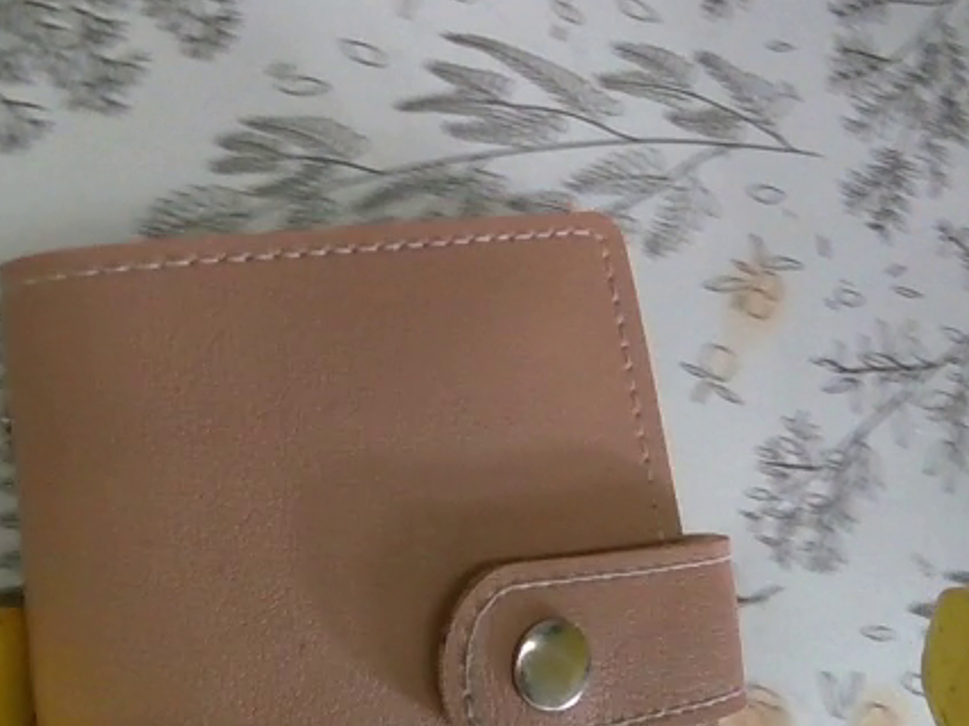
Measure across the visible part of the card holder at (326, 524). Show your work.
Physical span ≈ 7.6 cm
Edge pixels: (25, 581), (683, 534)
Span in the image = √((683 - 25)² + (581 - 534)²) = 660 px
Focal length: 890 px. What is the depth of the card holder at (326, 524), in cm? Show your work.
Distance = focal length · physical span / span in the image = 890 · 7.6 / 660 = 10.2 cm
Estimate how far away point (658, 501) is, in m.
0.112
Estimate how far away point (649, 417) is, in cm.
11.4
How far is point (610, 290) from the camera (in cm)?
11.6
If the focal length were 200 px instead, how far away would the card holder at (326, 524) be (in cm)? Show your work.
Distance = focal length · physical span / span in the image = 200 · 7.6 / 660 = 2.3 cm
